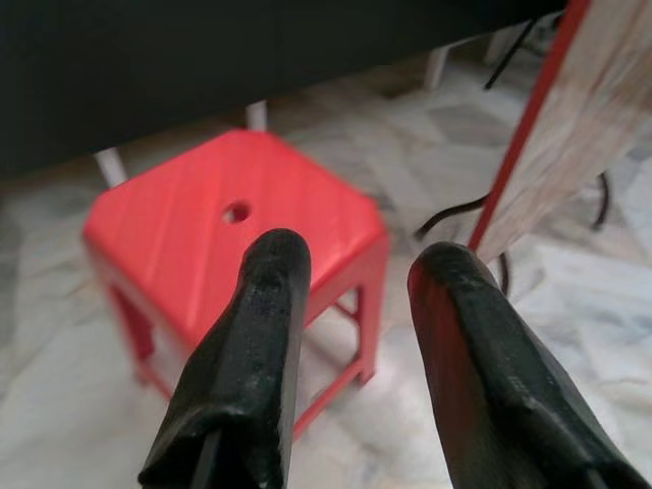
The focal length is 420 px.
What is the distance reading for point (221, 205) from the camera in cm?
45.2

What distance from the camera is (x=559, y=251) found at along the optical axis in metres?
1.03

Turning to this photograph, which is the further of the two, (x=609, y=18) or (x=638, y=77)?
(x=638, y=77)

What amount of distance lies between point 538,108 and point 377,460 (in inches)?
22.99

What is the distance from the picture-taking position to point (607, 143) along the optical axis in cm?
80.8

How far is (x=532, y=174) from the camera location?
1.830 feet

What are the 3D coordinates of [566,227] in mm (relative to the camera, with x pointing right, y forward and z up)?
(641, 1089, 55)

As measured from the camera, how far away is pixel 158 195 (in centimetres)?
45.4

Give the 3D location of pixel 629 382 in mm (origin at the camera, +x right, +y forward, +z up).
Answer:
(607, 822, -267)

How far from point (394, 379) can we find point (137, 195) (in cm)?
56.4

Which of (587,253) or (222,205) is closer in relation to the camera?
(222,205)

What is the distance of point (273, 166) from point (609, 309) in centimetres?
86.0

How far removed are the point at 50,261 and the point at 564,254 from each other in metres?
1.18

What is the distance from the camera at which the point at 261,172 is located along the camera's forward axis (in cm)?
48.9

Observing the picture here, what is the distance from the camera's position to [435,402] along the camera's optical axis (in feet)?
0.28

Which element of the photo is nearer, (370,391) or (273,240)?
(273,240)

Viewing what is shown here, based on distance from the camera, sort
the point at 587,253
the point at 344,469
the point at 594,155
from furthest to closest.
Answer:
1. the point at 587,253
2. the point at 594,155
3. the point at 344,469

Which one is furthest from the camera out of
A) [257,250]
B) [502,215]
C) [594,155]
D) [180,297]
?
[594,155]

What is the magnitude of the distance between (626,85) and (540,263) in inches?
18.72

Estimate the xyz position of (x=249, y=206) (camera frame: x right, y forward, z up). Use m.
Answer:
(-0.084, 0.456, 0.046)

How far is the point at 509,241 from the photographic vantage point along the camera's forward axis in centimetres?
71.7

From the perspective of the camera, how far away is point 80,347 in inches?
30.33

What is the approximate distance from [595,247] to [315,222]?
930 mm
